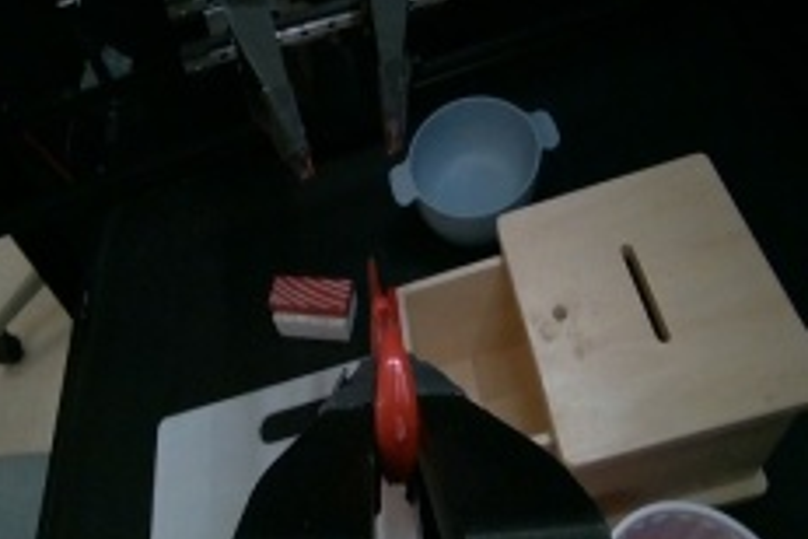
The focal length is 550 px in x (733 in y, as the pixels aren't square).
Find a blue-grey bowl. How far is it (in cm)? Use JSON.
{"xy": [473, 159], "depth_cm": 58.3}
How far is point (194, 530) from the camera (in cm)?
45.5
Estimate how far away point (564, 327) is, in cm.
35.4
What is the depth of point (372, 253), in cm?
56.0
